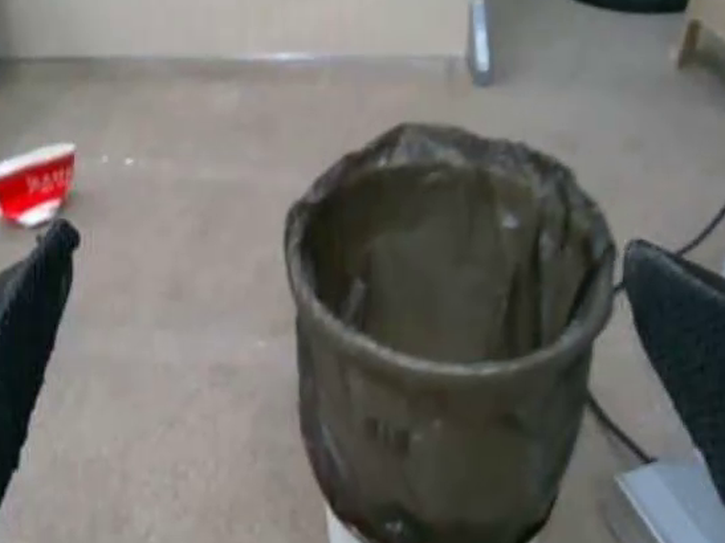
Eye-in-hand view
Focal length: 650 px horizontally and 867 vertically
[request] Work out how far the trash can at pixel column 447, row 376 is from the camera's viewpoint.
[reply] ~414 mm
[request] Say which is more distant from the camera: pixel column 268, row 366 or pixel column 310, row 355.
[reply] pixel column 268, row 366
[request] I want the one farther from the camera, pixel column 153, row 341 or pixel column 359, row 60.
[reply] pixel column 359, row 60
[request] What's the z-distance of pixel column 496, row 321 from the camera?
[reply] ~636 mm
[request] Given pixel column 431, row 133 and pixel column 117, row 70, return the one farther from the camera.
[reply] pixel column 117, row 70
